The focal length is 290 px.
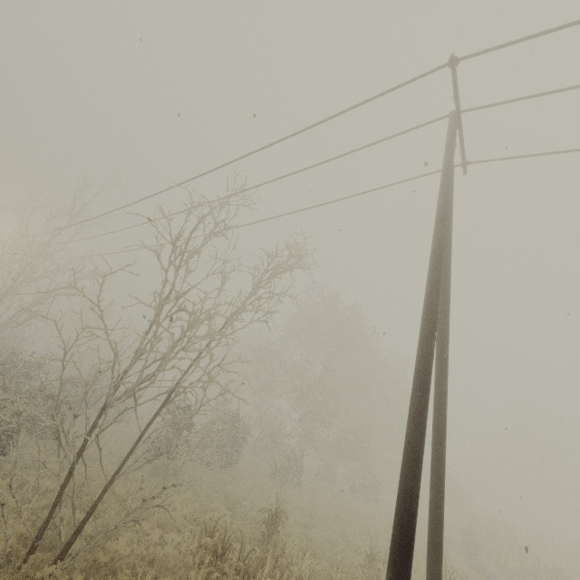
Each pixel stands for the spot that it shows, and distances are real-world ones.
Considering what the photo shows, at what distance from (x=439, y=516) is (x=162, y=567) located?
7.20 metres

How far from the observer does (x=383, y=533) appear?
51.7 feet

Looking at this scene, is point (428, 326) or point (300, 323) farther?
point (300, 323)

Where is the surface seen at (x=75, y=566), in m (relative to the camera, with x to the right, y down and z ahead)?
(-4.85, 6.26, 6.56)

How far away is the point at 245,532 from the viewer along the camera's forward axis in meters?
10.5

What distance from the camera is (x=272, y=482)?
18.9 metres

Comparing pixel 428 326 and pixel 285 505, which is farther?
pixel 285 505

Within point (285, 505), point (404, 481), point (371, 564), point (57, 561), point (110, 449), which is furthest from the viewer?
point (110, 449)

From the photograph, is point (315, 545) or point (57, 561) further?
point (315, 545)

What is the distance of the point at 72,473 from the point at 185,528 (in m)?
5.00

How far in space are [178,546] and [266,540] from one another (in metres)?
2.87

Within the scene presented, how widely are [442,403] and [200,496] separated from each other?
43.9 ft

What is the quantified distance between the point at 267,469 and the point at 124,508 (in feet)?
47.4

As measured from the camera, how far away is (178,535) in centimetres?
936

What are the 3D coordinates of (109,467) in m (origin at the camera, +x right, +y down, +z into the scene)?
(-7.79, 7.64, 12.50)

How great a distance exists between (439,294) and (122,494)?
13.4 m

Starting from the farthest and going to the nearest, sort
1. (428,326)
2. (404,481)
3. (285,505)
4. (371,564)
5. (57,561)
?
(285,505) → (371,564) → (57,561) → (428,326) → (404,481)

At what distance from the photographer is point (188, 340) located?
8078mm

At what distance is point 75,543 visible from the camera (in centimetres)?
743

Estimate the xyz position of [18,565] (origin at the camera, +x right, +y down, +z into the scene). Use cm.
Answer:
(-555, 563, 593)
